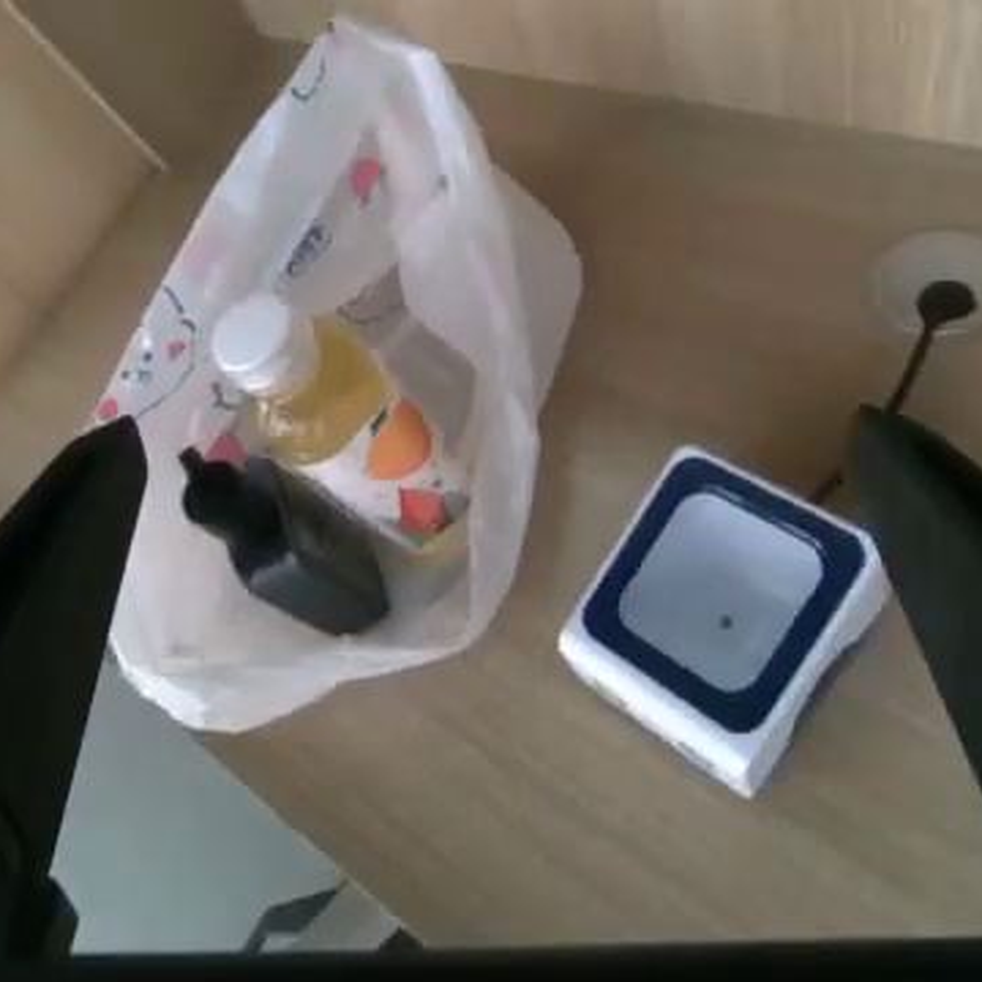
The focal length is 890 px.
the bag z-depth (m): 0.51
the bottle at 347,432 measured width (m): 0.06
